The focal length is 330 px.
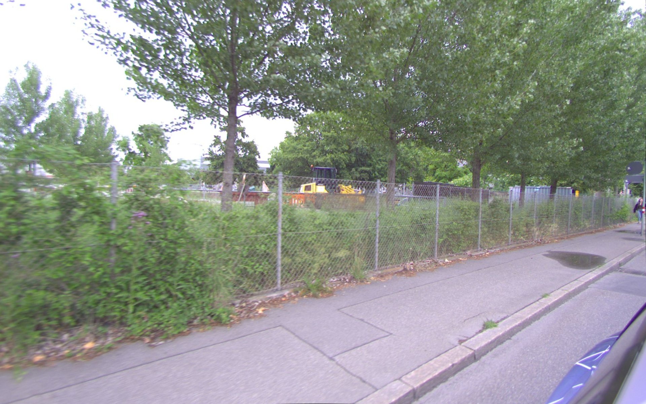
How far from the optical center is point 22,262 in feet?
10.0

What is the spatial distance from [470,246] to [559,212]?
21.8ft

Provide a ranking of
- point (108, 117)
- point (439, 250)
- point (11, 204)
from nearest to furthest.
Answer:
point (11, 204)
point (439, 250)
point (108, 117)

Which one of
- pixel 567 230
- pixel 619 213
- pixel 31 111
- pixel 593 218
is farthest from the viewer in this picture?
pixel 31 111

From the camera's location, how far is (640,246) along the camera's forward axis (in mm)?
10408

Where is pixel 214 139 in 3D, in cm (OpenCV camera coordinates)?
(-1538, -836, 4942)

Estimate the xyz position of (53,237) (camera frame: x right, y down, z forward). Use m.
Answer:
(-2.45, 0.35, 3.09)

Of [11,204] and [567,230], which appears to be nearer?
[11,204]

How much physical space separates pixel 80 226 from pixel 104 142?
1398 inches

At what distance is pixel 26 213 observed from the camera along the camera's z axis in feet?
9.78

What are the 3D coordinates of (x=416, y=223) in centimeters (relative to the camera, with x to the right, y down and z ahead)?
(211, 52, 718)

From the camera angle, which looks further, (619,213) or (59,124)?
(59,124)

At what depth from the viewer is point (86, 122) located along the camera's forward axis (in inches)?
1255

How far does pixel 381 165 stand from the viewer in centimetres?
4705

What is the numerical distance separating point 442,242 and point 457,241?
2.15ft

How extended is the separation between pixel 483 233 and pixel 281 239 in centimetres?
625

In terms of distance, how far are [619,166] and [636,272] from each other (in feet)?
45.7

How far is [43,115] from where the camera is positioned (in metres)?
26.3

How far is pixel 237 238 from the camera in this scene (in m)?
4.28

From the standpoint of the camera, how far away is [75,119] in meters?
30.8

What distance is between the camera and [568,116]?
458 inches

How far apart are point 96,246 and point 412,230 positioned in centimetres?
575

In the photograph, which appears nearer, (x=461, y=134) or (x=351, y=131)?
(x=461, y=134)
